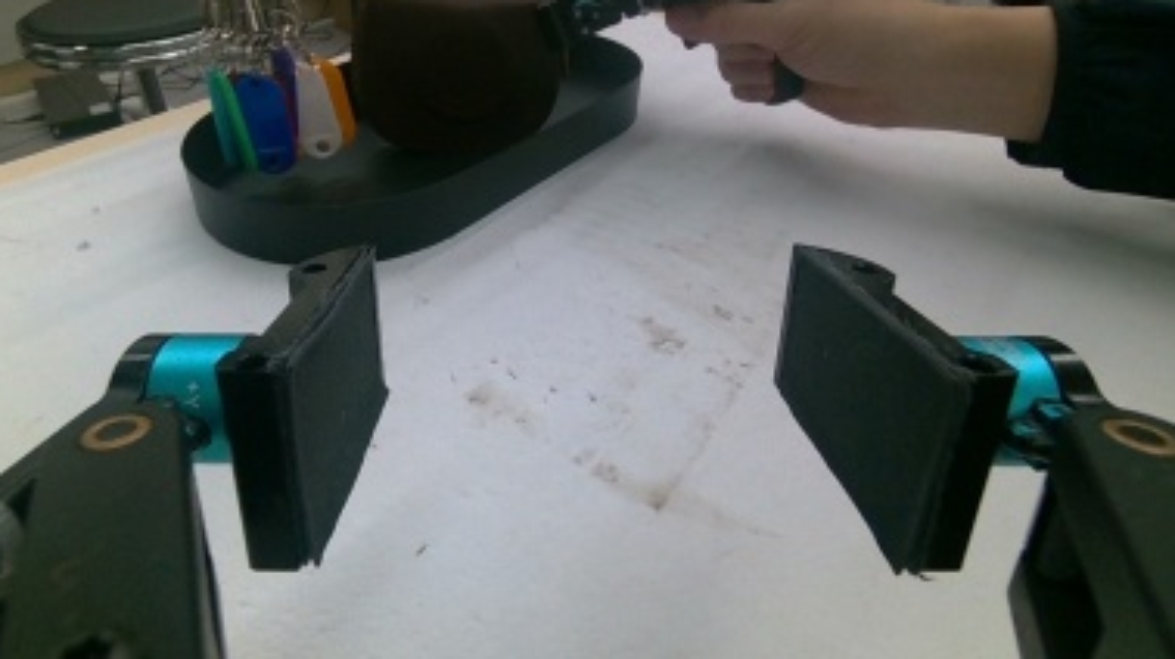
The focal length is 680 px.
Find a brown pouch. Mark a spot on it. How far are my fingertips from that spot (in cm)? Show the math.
Where the fingertips would meet: pixel (579, 330), depth ≈ 11.4 cm
Brown pouch: pixel (455, 60), depth ≈ 33.3 cm
Forward = object depth - fingertip depth = 33.3 - 11.4 = 21.9 cm
Right of the fingertips ≈ -4.3 cm
Down from the fingertips ≈ -11.9 cm
Distance = √(forward² + right² + down²) = √(21.9² + (-4.3)² + (-11.9)²) = 25.3 cm
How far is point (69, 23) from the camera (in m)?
0.987
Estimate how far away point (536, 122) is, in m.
0.359
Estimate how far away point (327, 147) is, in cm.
34.5
